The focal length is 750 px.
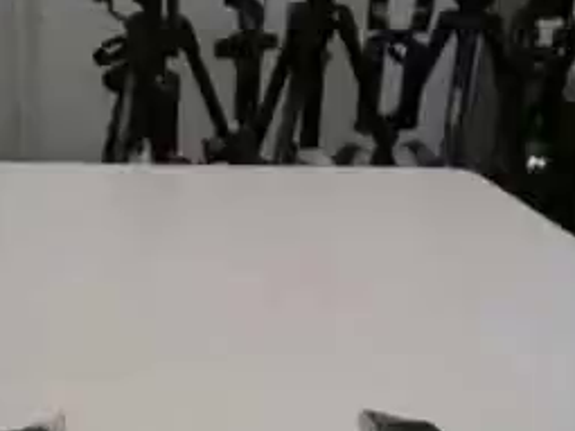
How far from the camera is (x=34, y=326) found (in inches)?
14.33

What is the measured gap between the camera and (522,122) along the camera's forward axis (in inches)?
49.00

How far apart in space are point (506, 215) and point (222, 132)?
70.7cm

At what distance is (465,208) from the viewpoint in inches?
24.16

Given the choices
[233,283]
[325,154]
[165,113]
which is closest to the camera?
[233,283]

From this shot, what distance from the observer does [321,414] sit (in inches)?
12.30

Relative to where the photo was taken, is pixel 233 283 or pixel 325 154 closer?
pixel 233 283

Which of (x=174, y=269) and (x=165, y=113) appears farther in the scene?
(x=165, y=113)

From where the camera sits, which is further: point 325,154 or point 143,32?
point 325,154

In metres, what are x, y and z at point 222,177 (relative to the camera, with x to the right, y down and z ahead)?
(-0.059, -0.032, 0.653)

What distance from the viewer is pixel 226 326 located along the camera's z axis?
382 mm

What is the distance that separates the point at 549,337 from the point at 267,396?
0.166 meters

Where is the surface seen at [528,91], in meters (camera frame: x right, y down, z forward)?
(0.376, -0.192, 1.251)

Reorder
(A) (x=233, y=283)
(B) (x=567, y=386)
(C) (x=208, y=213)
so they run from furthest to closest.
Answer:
1. (C) (x=208, y=213)
2. (A) (x=233, y=283)
3. (B) (x=567, y=386)

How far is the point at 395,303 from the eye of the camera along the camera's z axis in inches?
16.87

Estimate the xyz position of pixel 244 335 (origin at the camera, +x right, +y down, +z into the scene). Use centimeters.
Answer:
(-2.2, 6.1, 37.6)

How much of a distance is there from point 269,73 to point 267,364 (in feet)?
3.109

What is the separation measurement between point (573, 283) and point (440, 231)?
0.104 m

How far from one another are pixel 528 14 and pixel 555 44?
10.5cm

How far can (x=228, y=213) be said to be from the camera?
0.560m

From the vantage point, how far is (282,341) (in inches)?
14.61

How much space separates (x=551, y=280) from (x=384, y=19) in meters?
0.949

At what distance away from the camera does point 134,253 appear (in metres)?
0.470
